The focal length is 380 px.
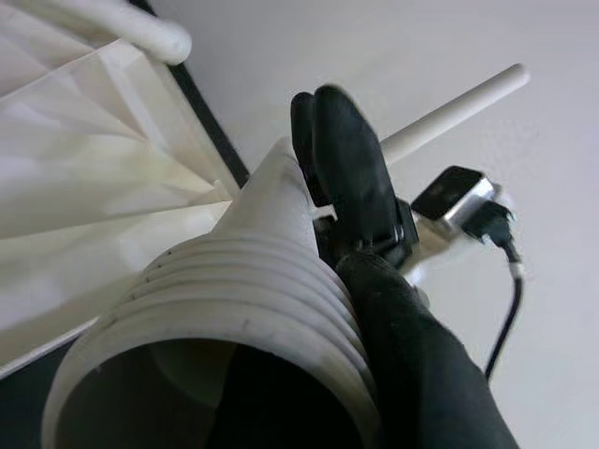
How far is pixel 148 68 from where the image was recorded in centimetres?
38.4

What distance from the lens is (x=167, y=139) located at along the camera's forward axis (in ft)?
1.28

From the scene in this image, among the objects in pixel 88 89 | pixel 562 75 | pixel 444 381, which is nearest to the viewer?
pixel 444 381

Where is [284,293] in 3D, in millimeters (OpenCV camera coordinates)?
(-4, 12, 68)

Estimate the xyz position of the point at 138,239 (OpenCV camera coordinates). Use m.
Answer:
(-0.116, 0.011, 0.265)

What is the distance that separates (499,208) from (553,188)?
399mm

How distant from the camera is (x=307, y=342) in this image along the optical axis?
60mm

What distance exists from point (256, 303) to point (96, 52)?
35.6 cm

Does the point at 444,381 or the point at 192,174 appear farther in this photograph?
the point at 192,174

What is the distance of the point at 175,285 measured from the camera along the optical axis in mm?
70

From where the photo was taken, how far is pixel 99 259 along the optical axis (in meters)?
0.23

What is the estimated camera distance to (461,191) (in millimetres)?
235

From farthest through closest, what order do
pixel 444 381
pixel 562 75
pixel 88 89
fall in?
pixel 562 75 → pixel 88 89 → pixel 444 381

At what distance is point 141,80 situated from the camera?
0.38m

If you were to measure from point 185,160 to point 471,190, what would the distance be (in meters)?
0.29

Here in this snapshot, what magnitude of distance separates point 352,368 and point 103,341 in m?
0.04

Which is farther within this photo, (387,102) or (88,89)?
(387,102)

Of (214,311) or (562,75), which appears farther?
(562,75)

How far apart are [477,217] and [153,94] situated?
330mm

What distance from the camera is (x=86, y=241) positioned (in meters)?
0.23

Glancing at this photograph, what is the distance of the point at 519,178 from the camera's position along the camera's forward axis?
548mm

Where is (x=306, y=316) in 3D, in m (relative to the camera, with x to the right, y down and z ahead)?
(0.000, 0.016, 0.065)

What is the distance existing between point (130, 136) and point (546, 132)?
531mm
